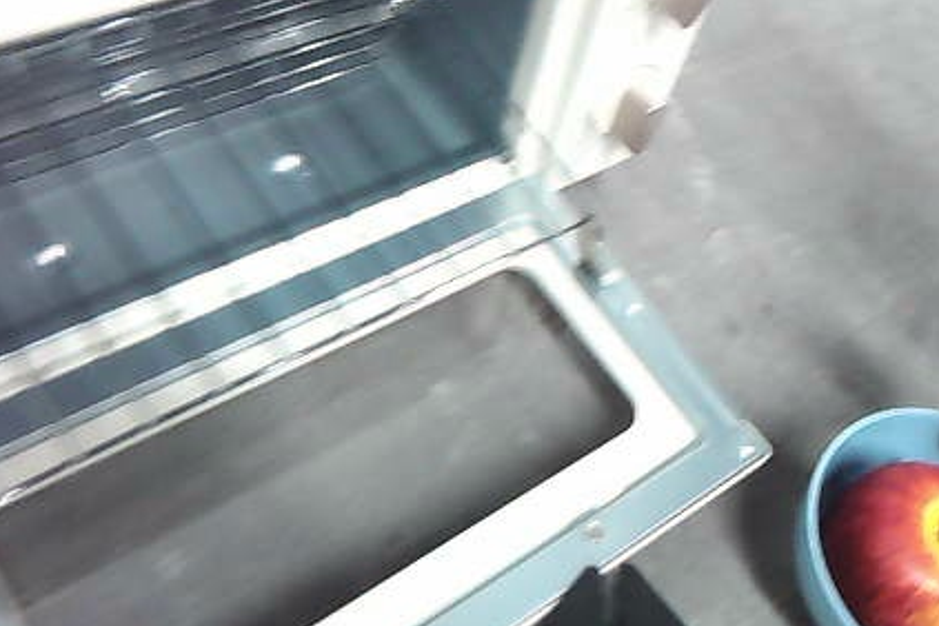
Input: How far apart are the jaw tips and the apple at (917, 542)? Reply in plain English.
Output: 29.3 centimetres, roughly.
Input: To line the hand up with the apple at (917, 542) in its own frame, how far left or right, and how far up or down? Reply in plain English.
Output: The gripper should go 11.6 centimetres right and 13.4 centimetres down.
